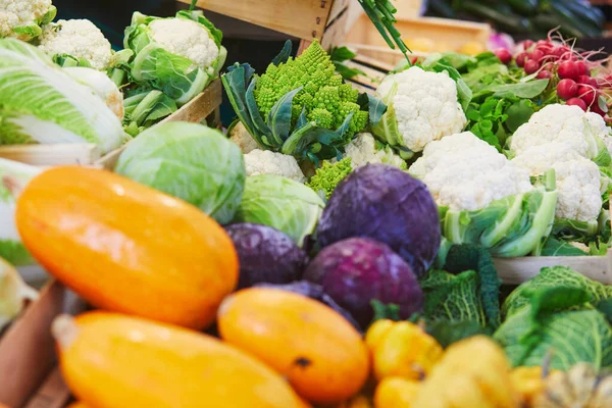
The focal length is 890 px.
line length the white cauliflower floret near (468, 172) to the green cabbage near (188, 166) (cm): 41.7
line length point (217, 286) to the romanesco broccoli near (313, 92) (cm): 55.1
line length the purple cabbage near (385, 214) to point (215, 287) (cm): 25.0
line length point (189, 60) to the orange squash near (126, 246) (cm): 63.2
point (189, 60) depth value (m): 1.458
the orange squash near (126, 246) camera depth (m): 0.890
